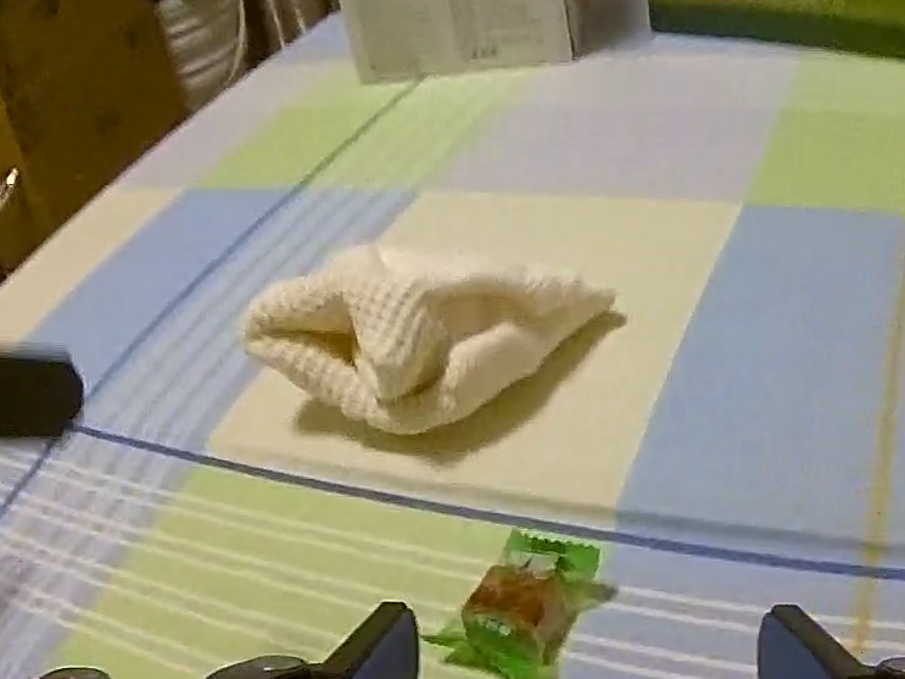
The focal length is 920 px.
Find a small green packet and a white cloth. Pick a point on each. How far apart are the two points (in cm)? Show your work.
Small green packet: at (510, 630), depth ≈ 21.2 cm
White cloth: at (402, 339), depth ≈ 24.8 cm
Gap in the image plane ≈ 7.8 cm
Depth gap = 24.8 − 21.2 = 3.6 cm
Total distance = √(gap in the image plane² + depth gap²) = √(7.8² + 3.6²) = 8.6 cm
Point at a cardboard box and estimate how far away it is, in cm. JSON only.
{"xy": [50, 81], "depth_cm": 94.9}
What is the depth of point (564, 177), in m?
0.396
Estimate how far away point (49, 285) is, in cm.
39.4
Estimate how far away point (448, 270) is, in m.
0.258
